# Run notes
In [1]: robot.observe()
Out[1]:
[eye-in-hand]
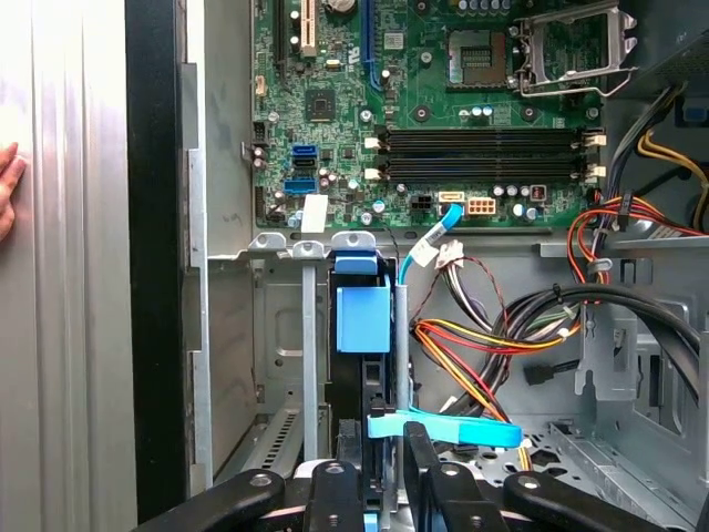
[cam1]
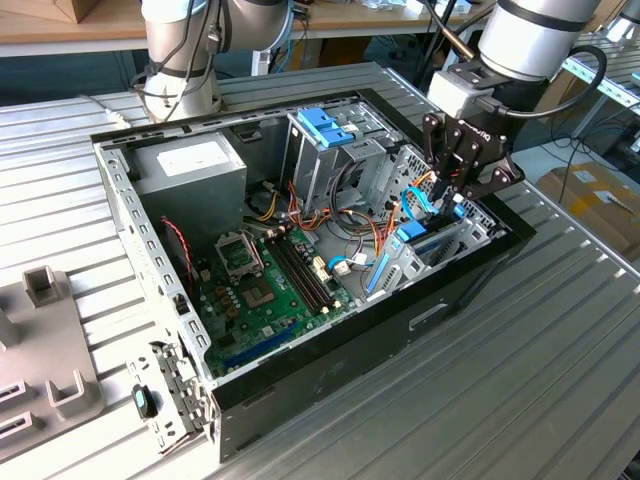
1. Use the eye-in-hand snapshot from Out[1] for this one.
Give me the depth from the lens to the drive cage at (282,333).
0.330 metres
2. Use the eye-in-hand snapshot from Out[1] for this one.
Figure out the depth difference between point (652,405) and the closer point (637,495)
0.078 metres
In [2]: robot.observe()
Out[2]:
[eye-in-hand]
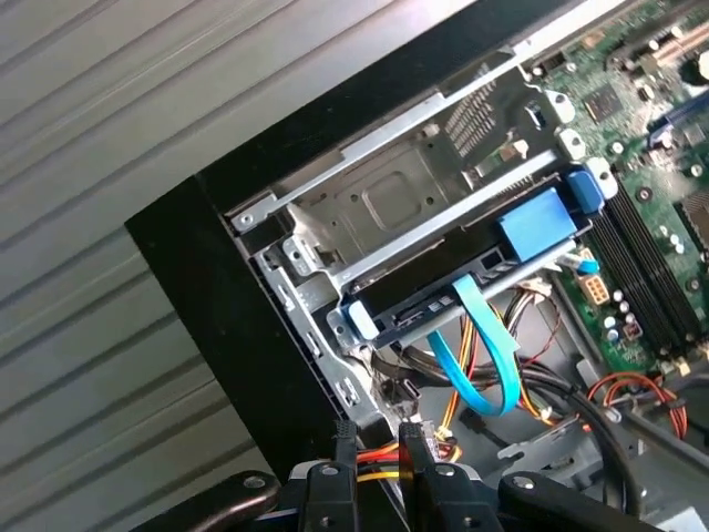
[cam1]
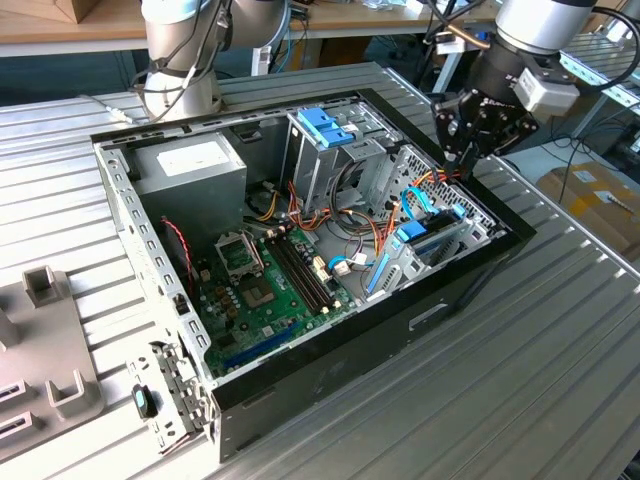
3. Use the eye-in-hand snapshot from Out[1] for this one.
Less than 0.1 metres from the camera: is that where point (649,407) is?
no
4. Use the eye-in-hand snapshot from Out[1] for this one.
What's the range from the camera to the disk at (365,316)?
0.173 metres
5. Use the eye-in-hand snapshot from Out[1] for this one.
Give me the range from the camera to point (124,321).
0.340 metres
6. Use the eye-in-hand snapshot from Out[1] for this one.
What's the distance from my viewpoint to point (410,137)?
0.302 metres
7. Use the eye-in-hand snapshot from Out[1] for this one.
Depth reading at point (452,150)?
0.301 metres
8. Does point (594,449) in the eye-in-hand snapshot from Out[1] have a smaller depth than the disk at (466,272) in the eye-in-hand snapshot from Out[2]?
no
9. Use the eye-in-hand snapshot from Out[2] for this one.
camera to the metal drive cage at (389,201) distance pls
0.333 metres
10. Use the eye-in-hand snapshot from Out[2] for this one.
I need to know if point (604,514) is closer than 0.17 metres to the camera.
yes
